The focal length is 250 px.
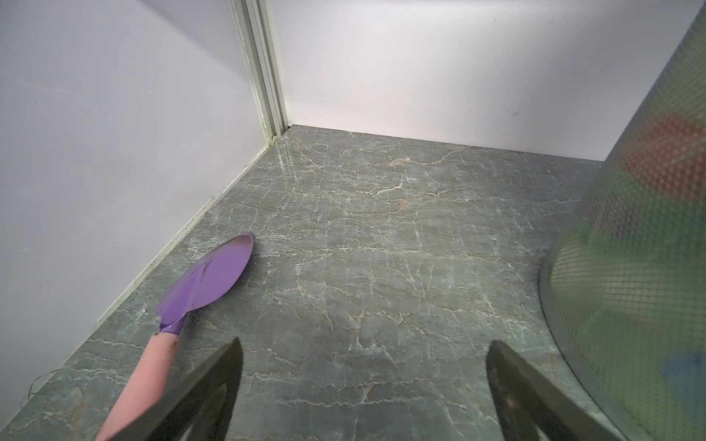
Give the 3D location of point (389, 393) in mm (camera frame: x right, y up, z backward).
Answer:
(22, -112, -169)

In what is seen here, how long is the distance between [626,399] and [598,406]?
2.1 centimetres

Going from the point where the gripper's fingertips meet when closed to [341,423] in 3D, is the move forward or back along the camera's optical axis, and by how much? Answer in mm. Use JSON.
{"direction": "forward", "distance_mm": 64}

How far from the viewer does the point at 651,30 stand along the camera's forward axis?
28.9 cm

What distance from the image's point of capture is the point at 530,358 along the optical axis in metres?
0.181

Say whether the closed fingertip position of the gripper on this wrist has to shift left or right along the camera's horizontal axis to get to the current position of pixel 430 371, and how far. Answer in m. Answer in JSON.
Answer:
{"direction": "right", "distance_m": 0.052}

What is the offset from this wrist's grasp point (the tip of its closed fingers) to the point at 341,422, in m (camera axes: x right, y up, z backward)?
(-0.009, -0.072, -0.065)

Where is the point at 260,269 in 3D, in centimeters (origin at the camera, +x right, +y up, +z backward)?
(-9.4, -4.8, -23.9)

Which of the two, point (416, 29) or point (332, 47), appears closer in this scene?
point (416, 29)

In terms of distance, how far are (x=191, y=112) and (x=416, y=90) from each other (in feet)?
1.037

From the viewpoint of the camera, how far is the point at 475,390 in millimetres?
169

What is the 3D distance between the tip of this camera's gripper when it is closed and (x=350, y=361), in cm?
10.1

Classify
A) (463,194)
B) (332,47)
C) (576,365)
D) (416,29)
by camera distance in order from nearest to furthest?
(576,365) → (463,194) → (416,29) → (332,47)

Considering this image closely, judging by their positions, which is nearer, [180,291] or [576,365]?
[576,365]

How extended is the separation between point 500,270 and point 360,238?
137mm

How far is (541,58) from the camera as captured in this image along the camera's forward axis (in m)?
0.327

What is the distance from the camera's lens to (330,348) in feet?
0.621

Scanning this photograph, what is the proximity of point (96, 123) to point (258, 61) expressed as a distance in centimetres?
24.5

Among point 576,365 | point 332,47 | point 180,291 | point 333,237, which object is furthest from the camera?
point 332,47

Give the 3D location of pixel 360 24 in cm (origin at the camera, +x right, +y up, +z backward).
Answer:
(0.5, 25.5, -35.2)

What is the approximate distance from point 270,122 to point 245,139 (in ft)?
0.209

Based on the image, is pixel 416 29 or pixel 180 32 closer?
pixel 180 32

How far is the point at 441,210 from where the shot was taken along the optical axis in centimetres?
29.2

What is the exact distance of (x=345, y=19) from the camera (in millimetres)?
353

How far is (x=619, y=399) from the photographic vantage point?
0.149 meters

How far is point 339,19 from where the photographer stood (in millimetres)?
355

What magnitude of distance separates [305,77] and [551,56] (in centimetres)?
35.2
